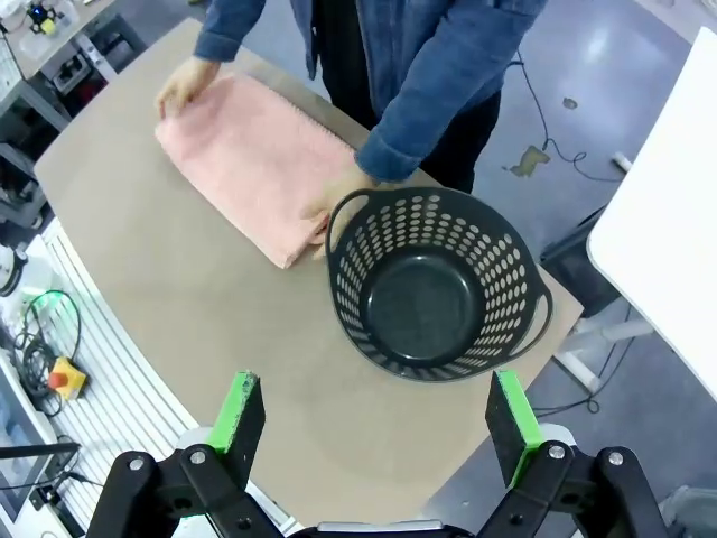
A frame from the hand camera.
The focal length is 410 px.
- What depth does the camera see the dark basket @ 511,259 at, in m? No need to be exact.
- 0.51 m
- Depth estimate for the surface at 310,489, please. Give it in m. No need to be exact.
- 0.60 m
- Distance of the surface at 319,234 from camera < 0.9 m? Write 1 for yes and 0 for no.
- 1
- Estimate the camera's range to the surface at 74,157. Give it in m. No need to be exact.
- 0.80 m
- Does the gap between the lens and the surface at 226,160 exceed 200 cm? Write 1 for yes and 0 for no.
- 0
